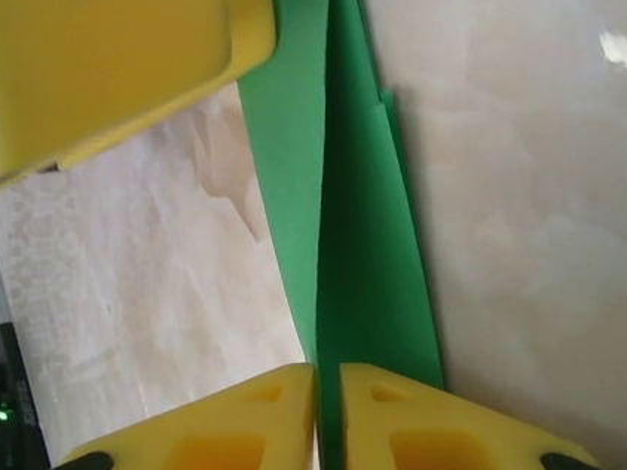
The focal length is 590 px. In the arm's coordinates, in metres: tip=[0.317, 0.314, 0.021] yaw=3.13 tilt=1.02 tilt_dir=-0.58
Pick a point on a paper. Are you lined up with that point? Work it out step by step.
Paper: at (355, 238)
Spot straight below the gripper: (383, 377)
Error right in the picture ~ -0.002 m
Error up in the picture ~ 0.024 m
Picture right, in the arm's axes = (cos(yaw), sin(yaw)) = (cos(3.13), sin(3.13)) = (-1.000, 0.012)
Picture up, in the arm's axes = (-sin(yaw), cos(yaw)) = (-0.012, -1.000)
Move = error right * picture right + error up * picture up = -0.002 * (-1.000, 0.012) + 0.024 * (-0.012, -1.000) = (0.002, -0.024) m
Target = tip + move = (0.317, 0.314) + (0.002, -0.024) = (0.319, 0.290) m
Length of the move = sqrt(0.002**2 + (-0.024)**2) = 0.024 m
Lined up (within 0.02 m)? 0.024 >= 0.02, so no
